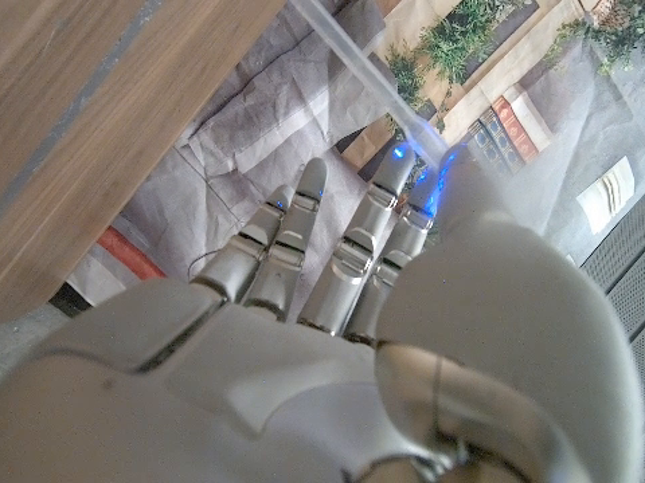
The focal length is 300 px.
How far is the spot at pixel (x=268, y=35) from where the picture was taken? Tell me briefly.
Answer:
That's 58cm.
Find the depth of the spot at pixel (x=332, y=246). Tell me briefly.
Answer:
It's 64cm away.
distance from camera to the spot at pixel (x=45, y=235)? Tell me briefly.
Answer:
The spot at pixel (x=45, y=235) sits about 44cm away.
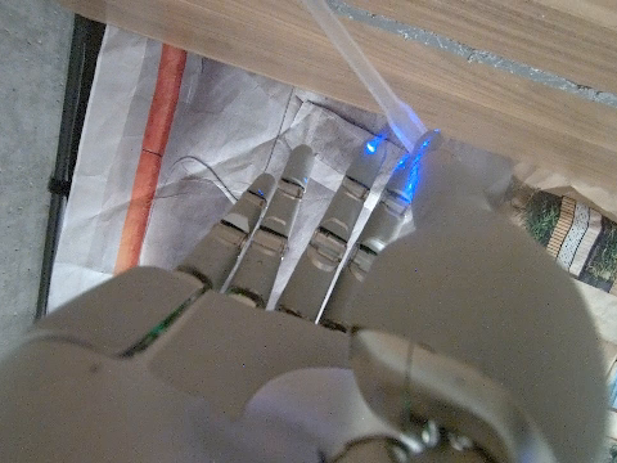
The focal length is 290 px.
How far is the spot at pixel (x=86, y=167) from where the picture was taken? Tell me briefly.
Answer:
That's 51cm.
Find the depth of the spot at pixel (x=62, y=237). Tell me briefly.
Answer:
It's 52cm away.
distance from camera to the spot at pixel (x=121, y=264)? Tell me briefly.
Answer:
The spot at pixel (x=121, y=264) sits about 54cm away.
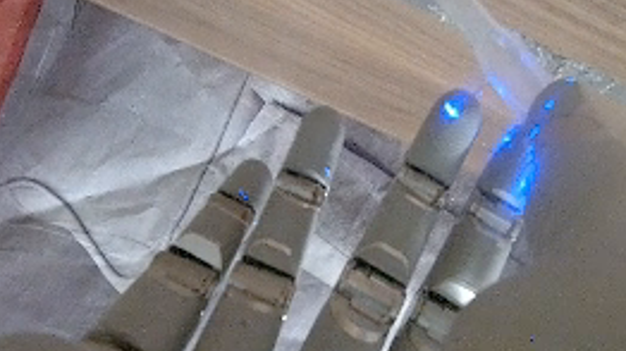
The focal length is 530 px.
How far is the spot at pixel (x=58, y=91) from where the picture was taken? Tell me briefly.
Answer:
That's 51cm.
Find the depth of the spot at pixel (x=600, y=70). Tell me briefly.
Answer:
It's 25cm away.
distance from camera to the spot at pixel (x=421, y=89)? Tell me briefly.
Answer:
The spot at pixel (x=421, y=89) sits about 37cm away.
